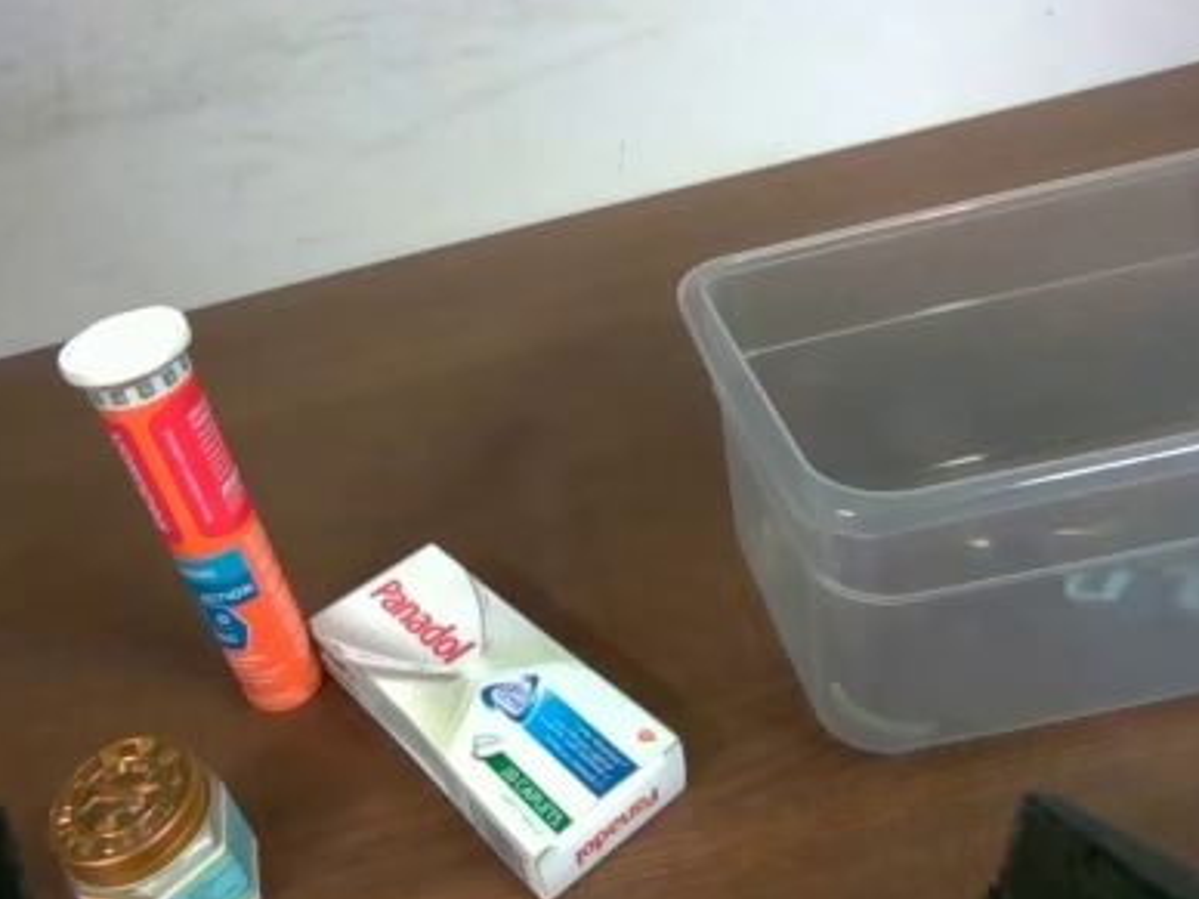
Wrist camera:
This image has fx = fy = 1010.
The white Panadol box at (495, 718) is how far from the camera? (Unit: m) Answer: Roughly 0.280 m.
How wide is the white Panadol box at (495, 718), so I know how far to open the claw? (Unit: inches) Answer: 2.0 in
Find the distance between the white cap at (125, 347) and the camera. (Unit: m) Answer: 0.258 m or so.
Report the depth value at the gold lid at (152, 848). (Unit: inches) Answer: The gold lid at (152, 848) sits about 9.5 in away.
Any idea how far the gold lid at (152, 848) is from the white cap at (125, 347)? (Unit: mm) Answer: Roughly 125 mm in a straight line.
